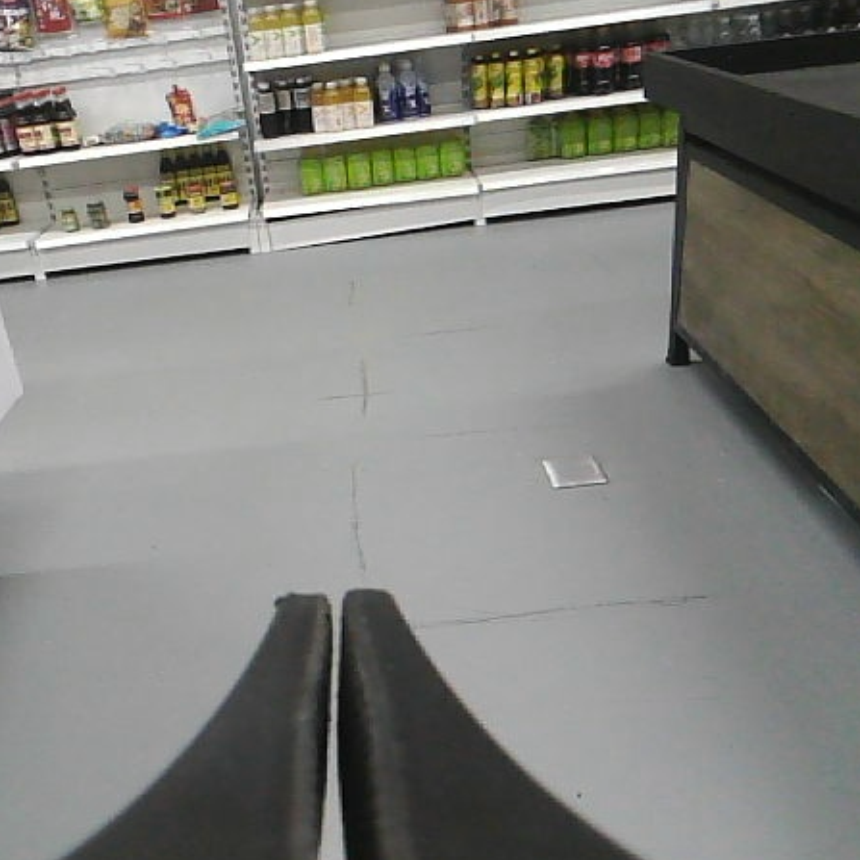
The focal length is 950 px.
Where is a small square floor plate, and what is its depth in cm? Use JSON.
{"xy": [578, 470], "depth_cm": 202.6}
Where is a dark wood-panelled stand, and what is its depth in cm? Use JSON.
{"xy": [809, 297], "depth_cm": 165.1}
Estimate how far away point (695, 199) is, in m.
2.145
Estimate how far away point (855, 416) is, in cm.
154.0
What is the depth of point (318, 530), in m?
1.945
